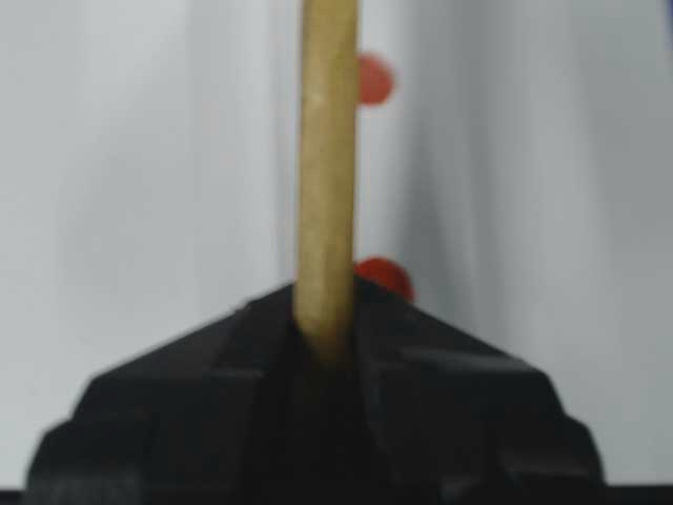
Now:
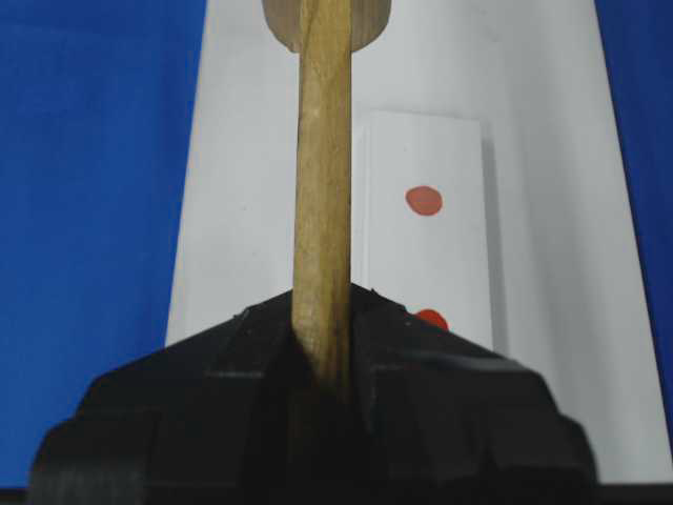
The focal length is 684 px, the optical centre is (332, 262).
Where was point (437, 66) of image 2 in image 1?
out of view
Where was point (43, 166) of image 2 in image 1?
out of view
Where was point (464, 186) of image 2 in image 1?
out of view
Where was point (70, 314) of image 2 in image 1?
out of view
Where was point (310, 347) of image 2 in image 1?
moved
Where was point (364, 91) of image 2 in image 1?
out of view
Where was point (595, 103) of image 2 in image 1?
out of view
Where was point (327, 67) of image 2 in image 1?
moved
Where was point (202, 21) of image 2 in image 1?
out of view
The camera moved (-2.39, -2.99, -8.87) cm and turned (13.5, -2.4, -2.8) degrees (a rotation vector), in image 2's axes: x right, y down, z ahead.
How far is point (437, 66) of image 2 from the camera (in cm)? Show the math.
In image 1: out of view, so can't triangulate
Depth by eye ~ 39.4 cm
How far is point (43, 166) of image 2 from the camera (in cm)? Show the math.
In image 1: out of view, so can't triangulate
Depth by eye ~ 34.7 cm
